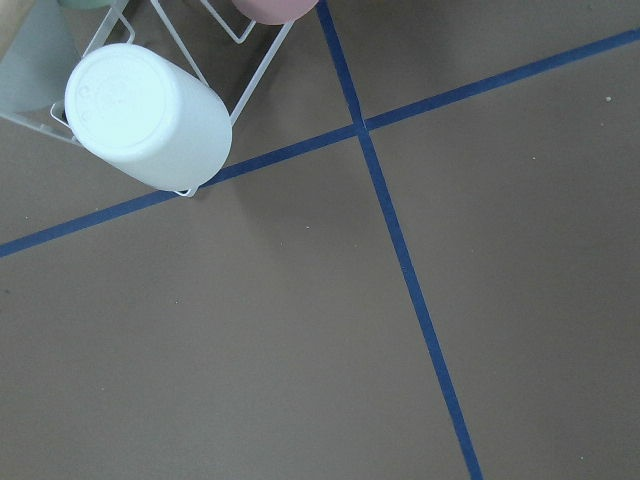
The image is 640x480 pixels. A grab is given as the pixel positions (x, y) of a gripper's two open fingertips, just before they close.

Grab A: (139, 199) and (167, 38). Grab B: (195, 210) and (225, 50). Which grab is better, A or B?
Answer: A

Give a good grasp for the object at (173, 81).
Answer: [[118, 185], [191, 53]]

